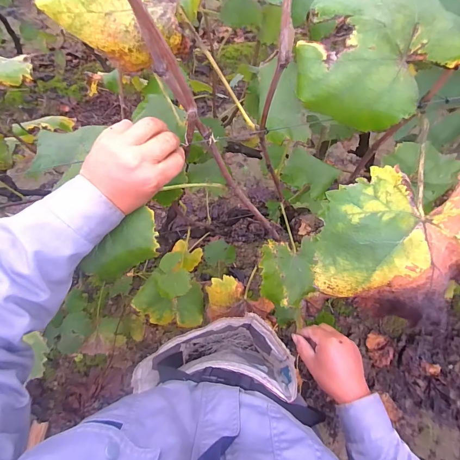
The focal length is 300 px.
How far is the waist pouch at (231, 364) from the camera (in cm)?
59.2
